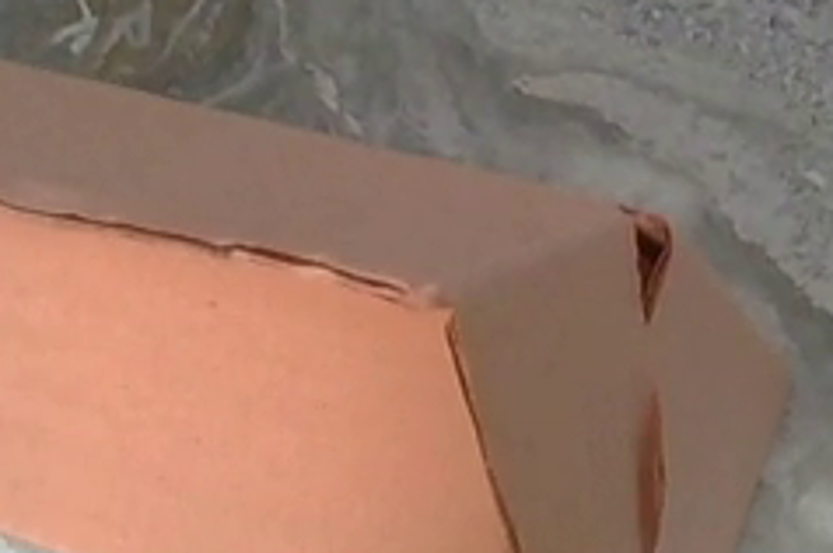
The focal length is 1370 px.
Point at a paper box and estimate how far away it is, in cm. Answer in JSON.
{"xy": [323, 386], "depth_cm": 9.8}
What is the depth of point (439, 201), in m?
0.112
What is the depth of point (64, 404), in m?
0.108
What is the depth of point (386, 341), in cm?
9.5
